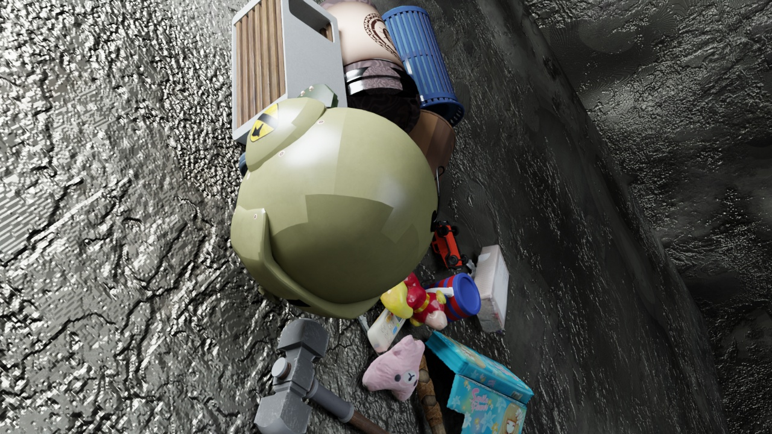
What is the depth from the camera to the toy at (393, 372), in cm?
79.4
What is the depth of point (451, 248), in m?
1.036
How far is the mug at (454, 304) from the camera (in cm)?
95.9
